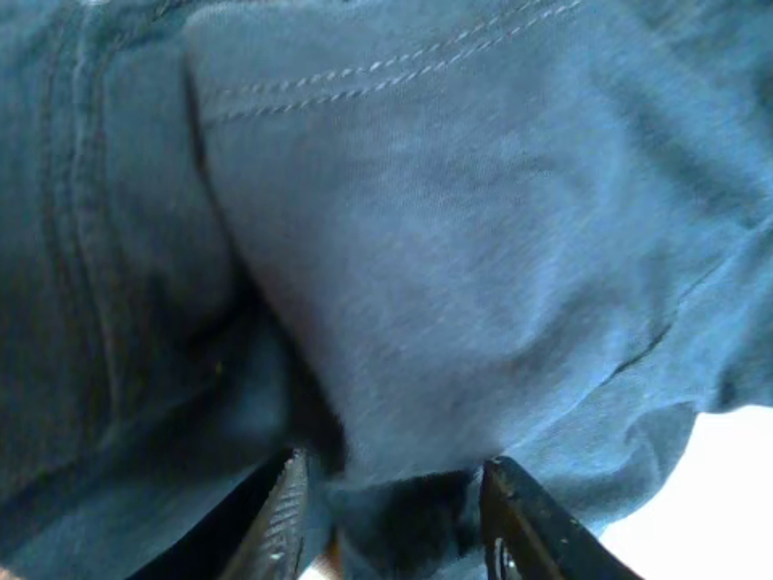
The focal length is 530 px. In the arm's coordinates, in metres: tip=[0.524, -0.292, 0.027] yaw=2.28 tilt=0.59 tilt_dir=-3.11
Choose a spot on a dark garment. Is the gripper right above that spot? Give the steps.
Dark garment: at (413, 236)
Where the gripper would land: (386, 470)
Error right in the image ≈ 0.002 m
Error up in the image ≈ 0.043 m
Image right, in the arm's axes = (cos(yaw), sin(yaw)) = (cos(2.28), sin(2.28)) = (-0.651, 0.759)
Image up, in the arm's axes = (-sin(yaw), cos(yaw)) = (-0.759, -0.651)
Move = error right * image right + error up * image up = 0.002 * (-0.651, 0.759) + 0.043 * (-0.759, -0.651) = (-0.034, -0.026) m
Target = tip + move = (0.524, -0.292) + (-0.034, -0.026) = (0.490, -0.318) m
Distance to move = sqrt((-0.034)^2 + (-0.026)^2) = 0.043 m
Lined up (within 0.02 m)? 0.043 >= 0.02, so no
